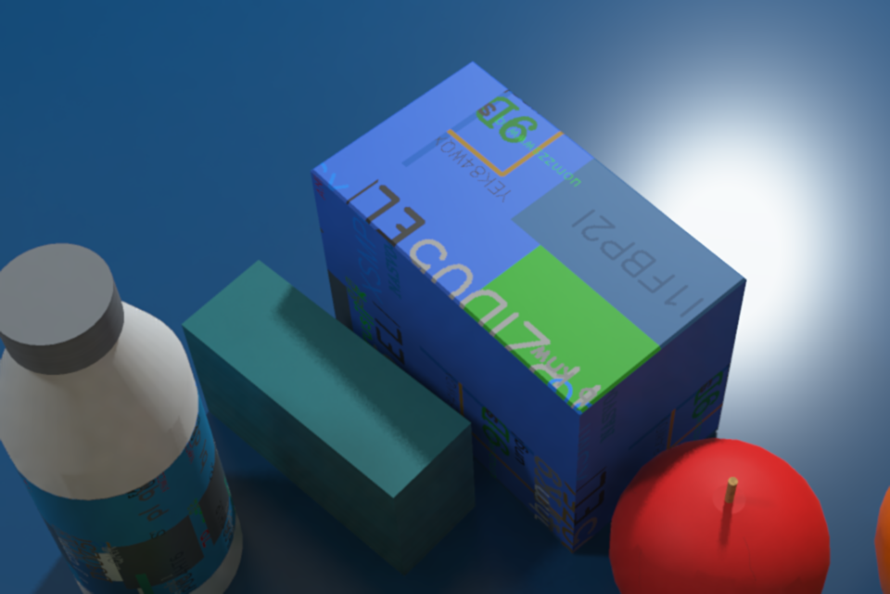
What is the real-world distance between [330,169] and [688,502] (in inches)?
5.61

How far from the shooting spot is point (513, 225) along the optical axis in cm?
45.3

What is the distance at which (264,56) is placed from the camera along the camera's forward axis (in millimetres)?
612

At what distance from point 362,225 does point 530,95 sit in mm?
154

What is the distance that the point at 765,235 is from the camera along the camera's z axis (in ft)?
1.811

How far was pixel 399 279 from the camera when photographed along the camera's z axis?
464 millimetres

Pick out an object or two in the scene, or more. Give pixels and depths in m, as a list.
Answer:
- bottle [110,432]: 0.395 m
- block [334,415]: 0.458 m

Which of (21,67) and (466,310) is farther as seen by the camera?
(21,67)

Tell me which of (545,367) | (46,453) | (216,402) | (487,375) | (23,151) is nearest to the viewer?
(46,453)

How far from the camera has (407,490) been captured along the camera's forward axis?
1.464 ft

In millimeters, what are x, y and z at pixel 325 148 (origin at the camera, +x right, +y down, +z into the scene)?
(-44, -55, 583)

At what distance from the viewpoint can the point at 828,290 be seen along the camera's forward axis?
0.537 metres

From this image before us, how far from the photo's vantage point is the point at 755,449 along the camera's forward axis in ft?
1.463

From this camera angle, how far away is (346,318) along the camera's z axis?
0.523 m

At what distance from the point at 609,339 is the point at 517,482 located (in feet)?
0.246

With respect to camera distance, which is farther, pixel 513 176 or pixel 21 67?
pixel 21 67

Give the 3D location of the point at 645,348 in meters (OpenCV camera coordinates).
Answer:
(0.054, 0.014, 0.427)

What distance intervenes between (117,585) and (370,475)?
8.0cm
